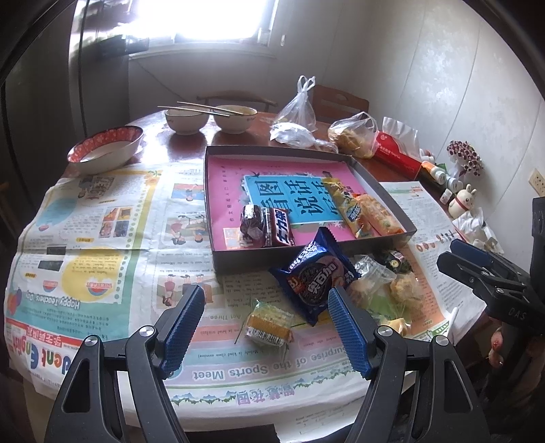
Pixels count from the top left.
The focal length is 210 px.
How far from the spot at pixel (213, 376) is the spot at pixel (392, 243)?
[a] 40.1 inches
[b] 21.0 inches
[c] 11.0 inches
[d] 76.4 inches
c

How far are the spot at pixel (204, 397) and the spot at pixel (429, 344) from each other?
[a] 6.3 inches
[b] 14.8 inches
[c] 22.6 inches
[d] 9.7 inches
a

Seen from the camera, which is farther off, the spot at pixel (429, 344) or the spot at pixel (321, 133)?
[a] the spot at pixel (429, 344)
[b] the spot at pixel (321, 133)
b

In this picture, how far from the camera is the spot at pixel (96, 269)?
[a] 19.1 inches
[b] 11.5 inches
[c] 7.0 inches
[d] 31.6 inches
c

